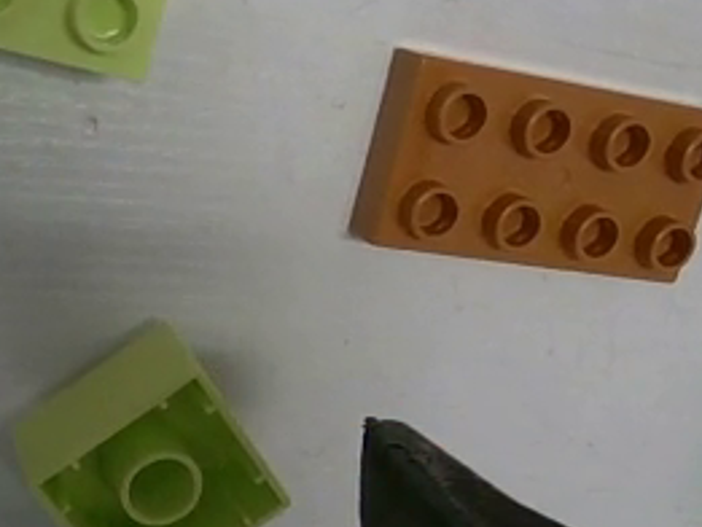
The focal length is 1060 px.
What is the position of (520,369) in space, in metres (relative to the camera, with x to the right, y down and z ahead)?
(0.032, 0.021, 0.211)

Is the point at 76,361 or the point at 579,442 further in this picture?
the point at 579,442

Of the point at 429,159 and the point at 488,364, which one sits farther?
the point at 488,364

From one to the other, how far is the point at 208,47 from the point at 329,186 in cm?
3.2

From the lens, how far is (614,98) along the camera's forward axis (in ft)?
0.617

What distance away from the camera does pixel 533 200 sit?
0.610 feet

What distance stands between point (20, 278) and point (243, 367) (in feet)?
0.142

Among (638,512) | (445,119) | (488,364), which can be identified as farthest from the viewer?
(638,512)

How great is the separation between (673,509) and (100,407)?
13.8cm

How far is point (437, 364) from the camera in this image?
0.203 meters

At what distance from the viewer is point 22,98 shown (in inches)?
6.10

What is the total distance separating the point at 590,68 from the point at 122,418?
102 millimetres

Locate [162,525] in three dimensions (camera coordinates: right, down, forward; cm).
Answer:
(-3.0, 4.3, 16.8)

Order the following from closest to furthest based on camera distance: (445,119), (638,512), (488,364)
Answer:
(445,119)
(488,364)
(638,512)

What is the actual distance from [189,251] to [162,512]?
4.3 cm

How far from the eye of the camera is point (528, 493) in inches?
8.77

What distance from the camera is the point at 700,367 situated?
0.754 feet

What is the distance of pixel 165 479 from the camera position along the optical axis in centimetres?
16.5

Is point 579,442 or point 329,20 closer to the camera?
point 329,20

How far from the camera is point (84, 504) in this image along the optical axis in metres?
0.158

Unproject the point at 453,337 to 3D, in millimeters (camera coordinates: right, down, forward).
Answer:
(18, 14, 202)

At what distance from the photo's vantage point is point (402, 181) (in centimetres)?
17.6

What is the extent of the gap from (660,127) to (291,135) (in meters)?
0.064
